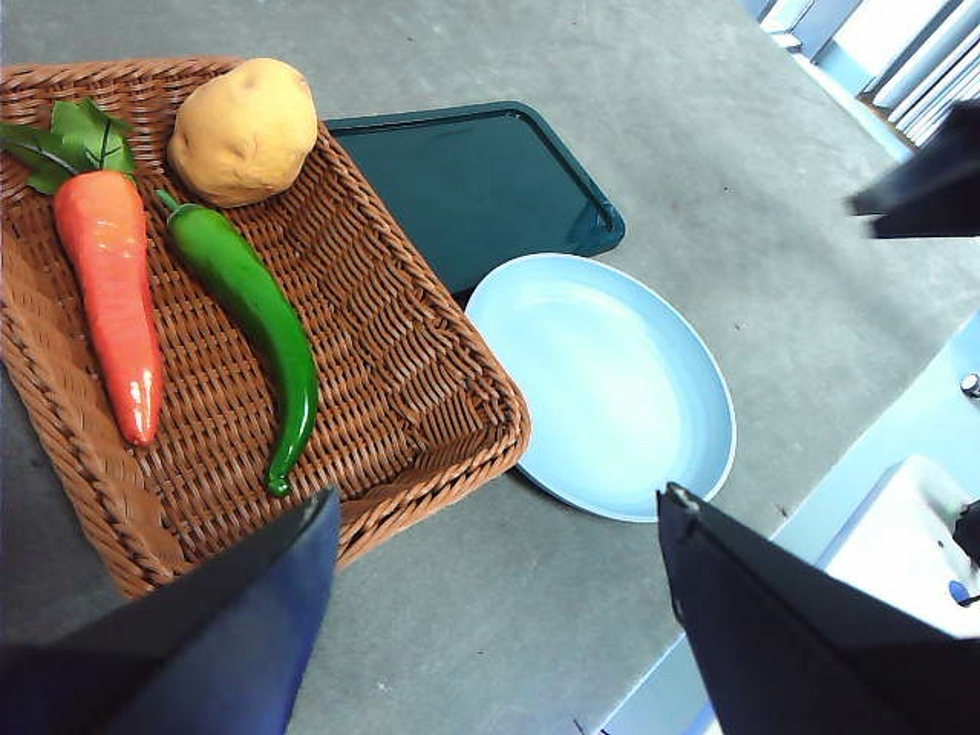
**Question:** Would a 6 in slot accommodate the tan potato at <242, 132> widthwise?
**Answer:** yes

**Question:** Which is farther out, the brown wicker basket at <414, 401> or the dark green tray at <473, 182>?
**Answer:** Looks like the dark green tray.

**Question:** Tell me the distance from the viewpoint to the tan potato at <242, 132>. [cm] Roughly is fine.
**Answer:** 36 cm from the camera.

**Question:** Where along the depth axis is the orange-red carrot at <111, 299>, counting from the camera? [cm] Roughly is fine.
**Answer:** I'd estimate 32 cm.

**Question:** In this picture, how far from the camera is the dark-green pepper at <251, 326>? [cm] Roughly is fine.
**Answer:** It's about 35 cm away.

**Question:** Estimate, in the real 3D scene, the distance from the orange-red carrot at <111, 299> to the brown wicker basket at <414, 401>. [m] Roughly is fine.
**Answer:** roughly 0.15 m

